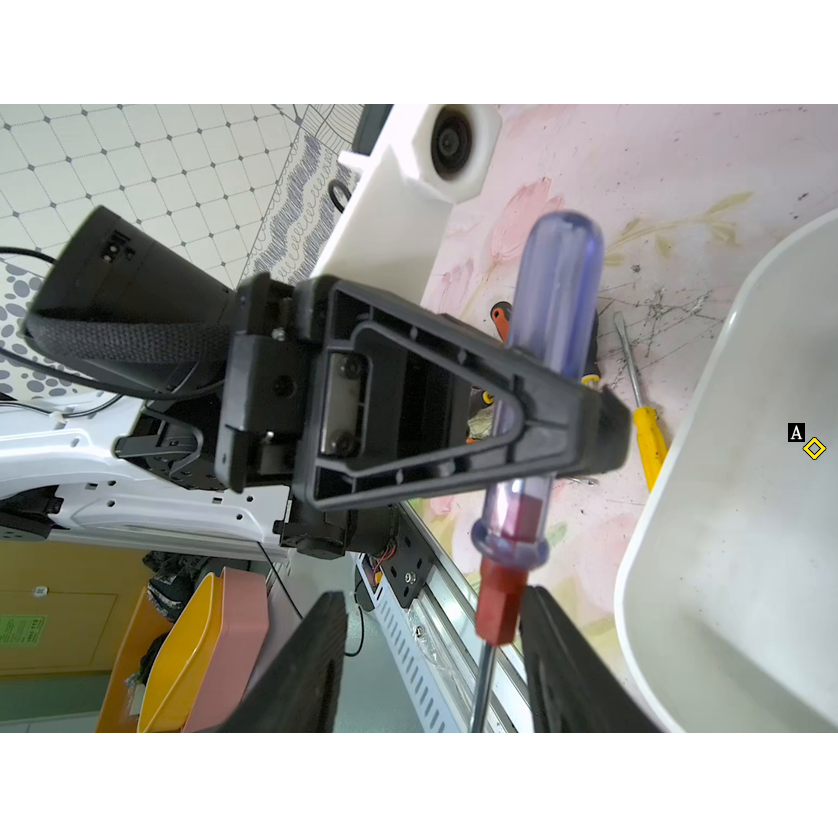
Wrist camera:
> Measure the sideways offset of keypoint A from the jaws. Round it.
Right: 0.21 m.
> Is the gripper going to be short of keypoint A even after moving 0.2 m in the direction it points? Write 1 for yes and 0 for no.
0
